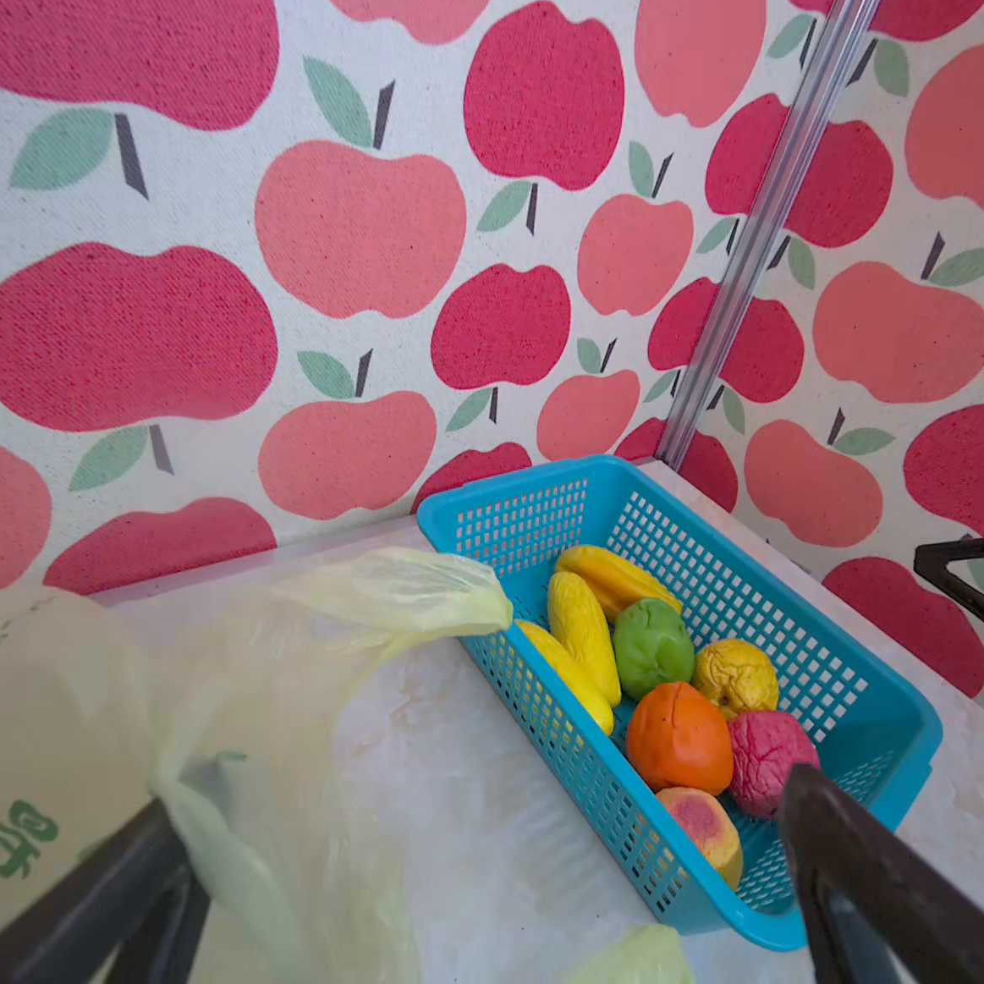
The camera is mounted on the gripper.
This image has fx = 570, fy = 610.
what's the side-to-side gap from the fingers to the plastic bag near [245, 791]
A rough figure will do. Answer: left by 4 cm
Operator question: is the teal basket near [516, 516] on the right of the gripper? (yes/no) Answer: yes
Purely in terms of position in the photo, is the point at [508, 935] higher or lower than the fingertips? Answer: lower
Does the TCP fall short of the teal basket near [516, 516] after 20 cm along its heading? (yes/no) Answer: yes
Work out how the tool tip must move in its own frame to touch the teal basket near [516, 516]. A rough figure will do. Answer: right by 1 cm, down by 19 cm, forward by 40 cm
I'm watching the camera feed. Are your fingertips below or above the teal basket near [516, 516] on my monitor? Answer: below
